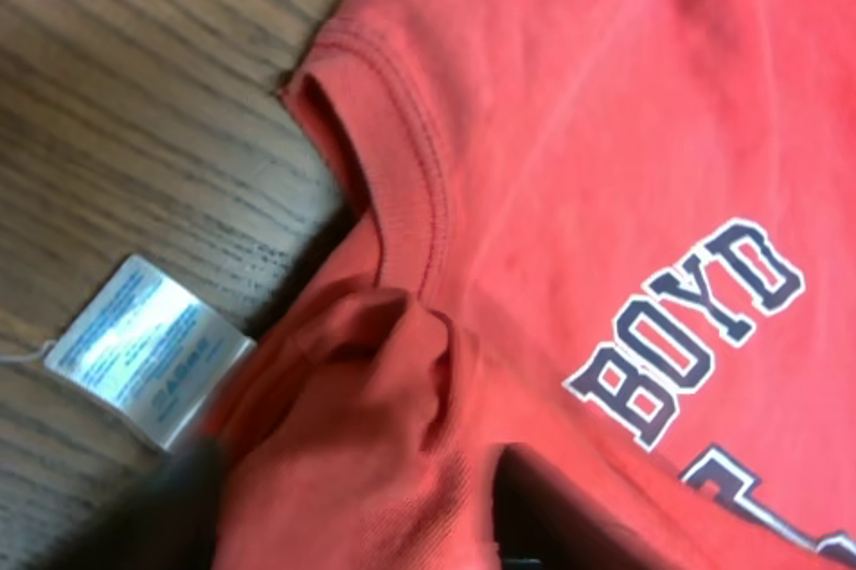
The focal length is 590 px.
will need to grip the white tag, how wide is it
3.6 centimetres
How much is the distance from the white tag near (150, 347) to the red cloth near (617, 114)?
15.0 centimetres
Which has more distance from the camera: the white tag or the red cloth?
the red cloth
